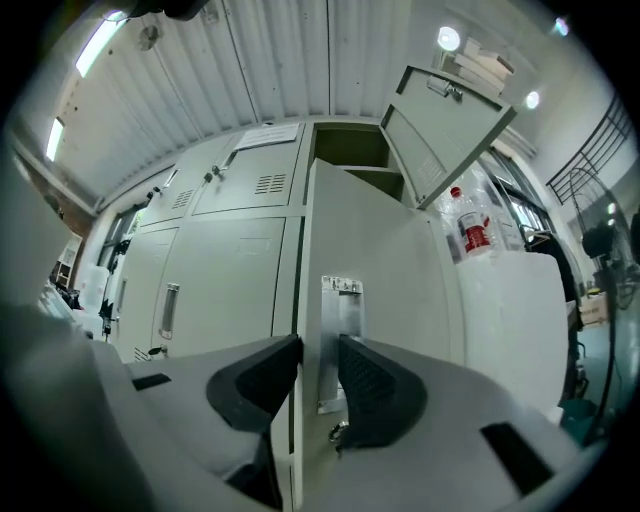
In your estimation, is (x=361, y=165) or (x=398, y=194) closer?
(x=398, y=194)

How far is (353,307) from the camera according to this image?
0.383 ft

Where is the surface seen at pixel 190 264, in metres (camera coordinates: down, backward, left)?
(0.009, -0.258, 0.267)

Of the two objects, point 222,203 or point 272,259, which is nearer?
point 272,259

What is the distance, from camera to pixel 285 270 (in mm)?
244

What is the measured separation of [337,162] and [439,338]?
27.25 inches

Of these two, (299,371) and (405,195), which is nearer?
(299,371)

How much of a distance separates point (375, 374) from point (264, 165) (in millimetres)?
461

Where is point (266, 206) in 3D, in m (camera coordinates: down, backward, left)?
(-0.113, -0.299, 0.112)

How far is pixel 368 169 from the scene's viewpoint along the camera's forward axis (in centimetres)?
40.5

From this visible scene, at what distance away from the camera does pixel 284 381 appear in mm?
83

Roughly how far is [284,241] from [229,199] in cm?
19.5

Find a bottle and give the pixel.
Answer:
[470, 231]

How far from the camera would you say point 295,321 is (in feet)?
0.710

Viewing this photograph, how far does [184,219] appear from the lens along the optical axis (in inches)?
12.08

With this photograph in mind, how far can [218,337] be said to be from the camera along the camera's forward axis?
206 mm

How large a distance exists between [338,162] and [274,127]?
0.299m

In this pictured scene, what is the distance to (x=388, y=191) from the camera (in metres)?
0.473
